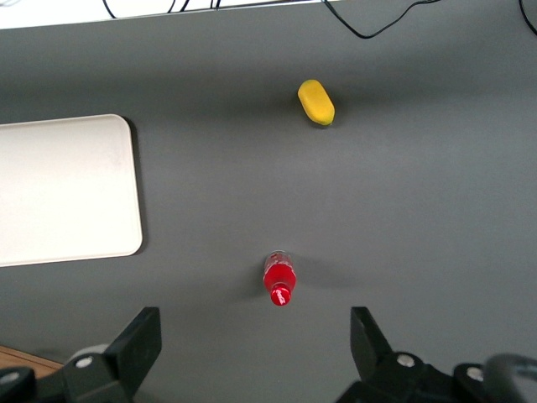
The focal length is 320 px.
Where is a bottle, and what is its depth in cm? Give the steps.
Location: (280, 277)
Endpoints: (263, 278), (295, 278)
Apparent size = 295 - 263 = 32 px
Real size: about 4.8 cm
Depth = focal length * real size / apparent size = 320 * 4.8 / 32 = 48.0 cm
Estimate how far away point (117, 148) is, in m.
0.607
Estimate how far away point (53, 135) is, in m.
0.605
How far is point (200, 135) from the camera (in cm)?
60.9
